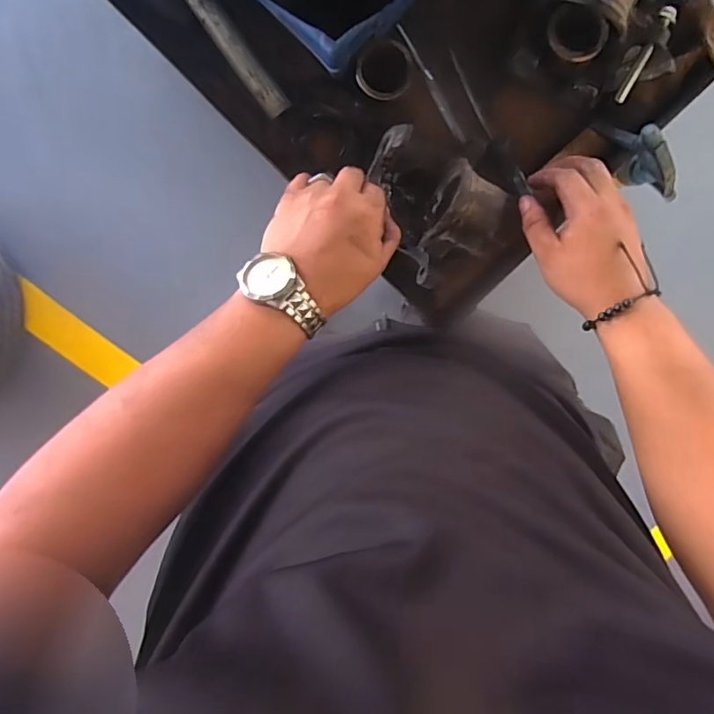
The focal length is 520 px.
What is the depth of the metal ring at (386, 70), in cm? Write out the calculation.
Opposite edges: (384, 38), (384, 101)
Real span: about 5.7 cm
Span in pixels = 101 - 38 = 63 px
Distance from the camera = focal length * real span / span in pixels = 520 * 5.7 / 63 = 47.0 cm
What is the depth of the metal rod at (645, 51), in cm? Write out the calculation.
Opposite edges: (675, 7), (620, 105)
Real span: about 10.2 cm
Span in pixels = sqrt((675 - 620)^2 + (105 - 7)^2) = 112 px
Distance from the camera = focal length * real span / span in pixels = 520 * 10.2 / 112 = 47.4 cm
